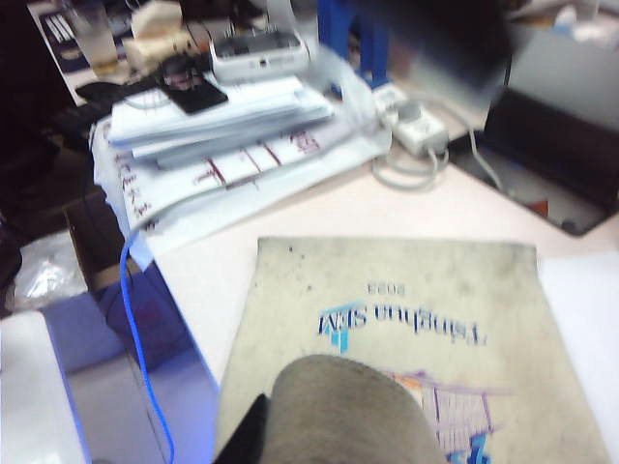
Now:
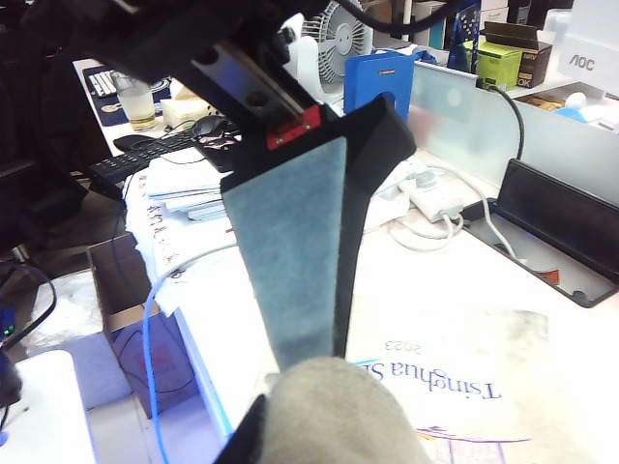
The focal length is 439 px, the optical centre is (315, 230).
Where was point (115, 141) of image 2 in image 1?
[78, 90]
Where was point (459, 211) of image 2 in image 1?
[445, 144]
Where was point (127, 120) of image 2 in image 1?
[89, 66]
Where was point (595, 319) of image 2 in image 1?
[585, 250]
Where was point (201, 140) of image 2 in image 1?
[167, 82]
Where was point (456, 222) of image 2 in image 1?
[442, 157]
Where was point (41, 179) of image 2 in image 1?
[8, 137]
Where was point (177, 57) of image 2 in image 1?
moved
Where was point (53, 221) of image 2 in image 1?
[26, 182]
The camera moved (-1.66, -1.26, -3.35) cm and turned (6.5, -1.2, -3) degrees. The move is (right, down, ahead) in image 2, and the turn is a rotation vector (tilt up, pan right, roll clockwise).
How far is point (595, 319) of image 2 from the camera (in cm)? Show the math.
In image 1: (585, 250)
Lens distortion: small
With the camera's turn undone = (585, 250) rotated by (-6.5, 1.2, 3) degrees = (599, 316)
Parallax in x = 599 - 595 = 4 px, too small to triangulate
Depth by eye ~ 55.9 cm
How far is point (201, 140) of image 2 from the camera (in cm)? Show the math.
In image 1: (167, 82)
Lens distortion: small
With the camera's turn undone = (167, 82) rotated by (-6.5, 1.2, 3) degrees = (188, 129)
Parallax in x = 188 - 201 = -13 px
Pixels from centre = 188 - 315 = -127 px
Depth = (focal length * move right - pixels from centre * move ahead) / parallax = (439 * (-1.66) - (-127) * (-3.35)) / (-13) = (-728.74 - 425.45) / (-13) = -1154.19 / (-13) = 88.8 cm
